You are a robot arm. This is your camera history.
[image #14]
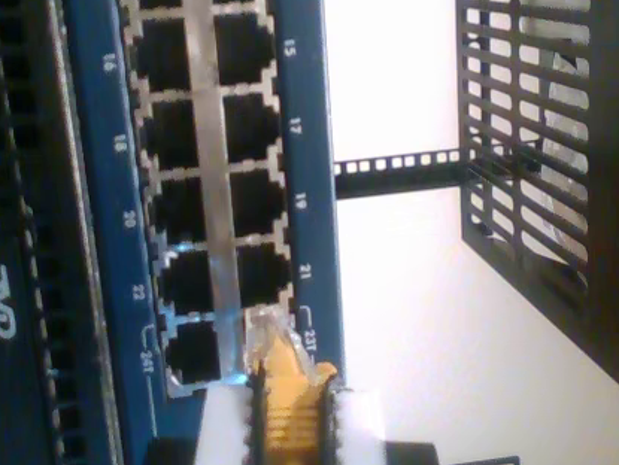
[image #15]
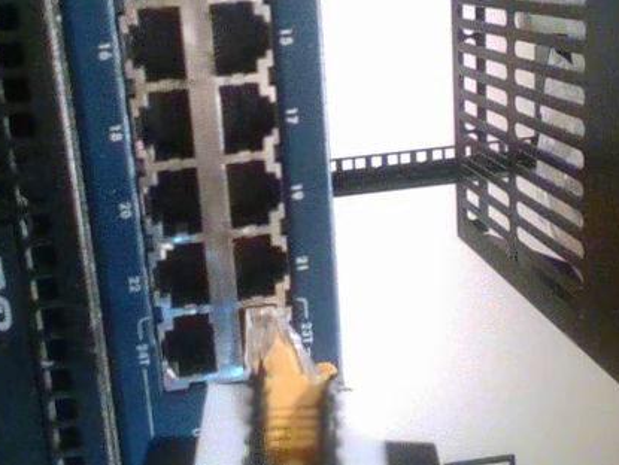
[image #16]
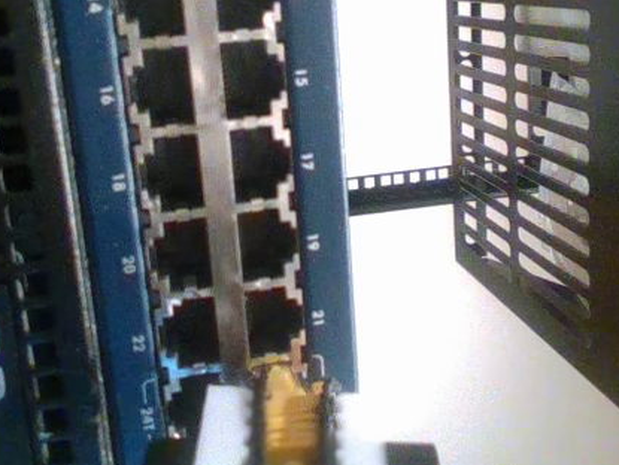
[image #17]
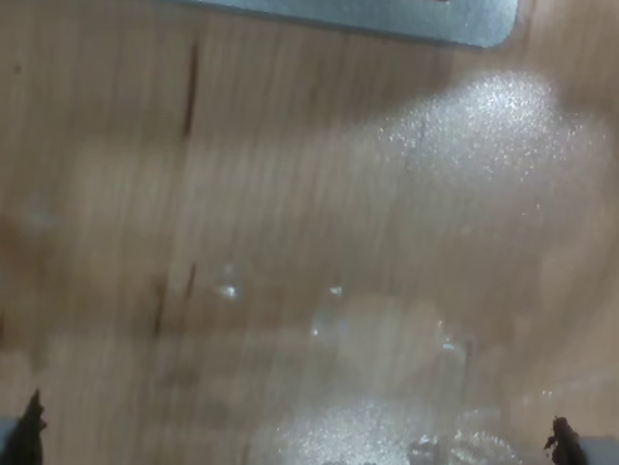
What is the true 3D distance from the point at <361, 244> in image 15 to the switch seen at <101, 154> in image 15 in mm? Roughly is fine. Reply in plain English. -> Estimated: 2595 mm.
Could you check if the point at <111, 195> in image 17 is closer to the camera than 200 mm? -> yes
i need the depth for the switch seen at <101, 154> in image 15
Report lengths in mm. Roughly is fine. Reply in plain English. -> 158 mm or so.
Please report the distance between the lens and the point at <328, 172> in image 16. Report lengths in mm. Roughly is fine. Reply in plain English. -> The point at <328, 172> in image 16 sits about 153 mm away.
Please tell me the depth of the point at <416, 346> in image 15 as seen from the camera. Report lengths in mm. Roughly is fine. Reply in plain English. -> Around 2860 mm.
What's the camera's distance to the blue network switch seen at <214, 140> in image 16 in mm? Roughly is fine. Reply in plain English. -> The camera is 148 mm from the blue network switch seen at <214, 140> in image 16.
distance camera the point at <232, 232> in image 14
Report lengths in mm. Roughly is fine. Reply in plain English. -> The point at <232, 232> in image 14 sits about 167 mm away.
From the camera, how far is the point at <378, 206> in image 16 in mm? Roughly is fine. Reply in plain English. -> Approximately 877 mm.
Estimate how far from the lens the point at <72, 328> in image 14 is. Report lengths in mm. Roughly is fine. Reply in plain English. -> About 157 mm.
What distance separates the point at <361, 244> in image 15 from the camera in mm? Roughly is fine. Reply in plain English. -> 2745 mm.
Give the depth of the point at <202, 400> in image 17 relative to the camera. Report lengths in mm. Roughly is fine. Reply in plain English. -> 171 mm, roughly.
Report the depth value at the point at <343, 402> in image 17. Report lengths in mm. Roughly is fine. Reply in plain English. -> Approximately 173 mm.
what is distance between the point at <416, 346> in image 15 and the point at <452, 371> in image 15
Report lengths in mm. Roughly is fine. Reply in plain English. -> About 147 mm apart.
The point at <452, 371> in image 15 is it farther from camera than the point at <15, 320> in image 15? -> yes
